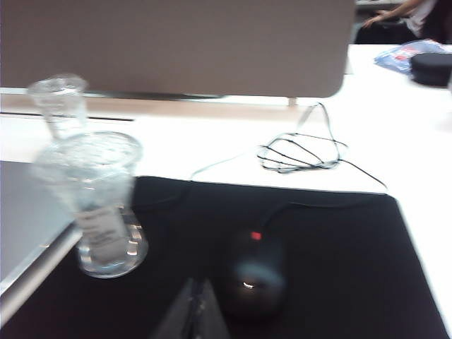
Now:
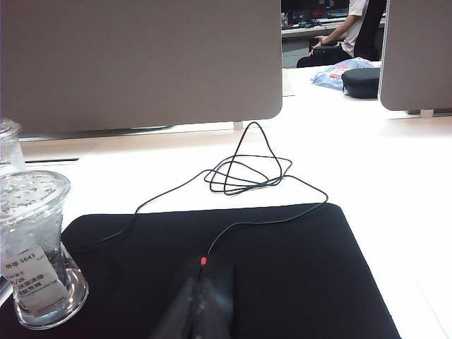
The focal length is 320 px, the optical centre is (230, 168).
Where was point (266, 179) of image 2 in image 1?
[320, 162]
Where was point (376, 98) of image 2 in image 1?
[445, 87]
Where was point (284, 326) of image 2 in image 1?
[334, 311]
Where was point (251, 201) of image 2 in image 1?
[304, 182]
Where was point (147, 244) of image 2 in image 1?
[201, 211]
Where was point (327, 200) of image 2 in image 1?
[384, 191]
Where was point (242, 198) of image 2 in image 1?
[294, 177]
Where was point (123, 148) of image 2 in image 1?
[176, 114]
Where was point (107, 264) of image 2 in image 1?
[164, 226]
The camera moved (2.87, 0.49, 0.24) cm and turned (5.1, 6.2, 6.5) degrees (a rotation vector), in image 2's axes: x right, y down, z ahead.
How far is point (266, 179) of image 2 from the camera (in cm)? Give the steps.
Match in image 1: (320, 162)
Lens distortion: small
Corrected for the turn = (320, 162) rotated by (-5.1, -6.2, -6.5) degrees = (284, 182)
Parallax in x = 284 - 266 = 18 px
Pixels from centre = 284 - 230 = 54 px
Depth = (focal length * move right - pixels from centre * move ahead) / parallax = (320 * 2.87 - 54 * 0.24) / 18 = (918.4 - 12.96) / 18 = 905.44 / 18 = 50.3 cm
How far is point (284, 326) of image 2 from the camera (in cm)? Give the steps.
Match in image 1: (334, 311)
Lens distortion: small
Corrected for the turn = (334, 311) rotated by (-5.1, -6.2, -6.5) degrees = (318, 330)
Parallax in x = 318 - 284 = 34 px
Pixels from centre = 318 - 230 = 88 px
Depth = (focal length * move right - pixels from centre * move ahead) / parallax = (320 * 2.87 - 88 * 0.24) / 34 = (918.4 - 21.12) / 34 = 897.28 / 34 = 26.4 cm
